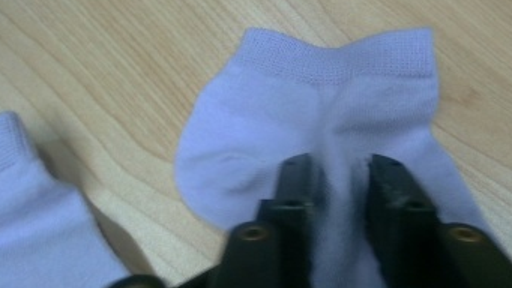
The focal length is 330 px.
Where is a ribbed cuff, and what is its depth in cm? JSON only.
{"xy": [392, 53], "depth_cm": 10.2}
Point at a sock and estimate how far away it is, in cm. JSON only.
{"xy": [54, 264], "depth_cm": 10.2}
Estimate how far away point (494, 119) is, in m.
0.12
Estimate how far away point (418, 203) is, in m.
0.07
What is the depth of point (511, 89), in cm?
12.2
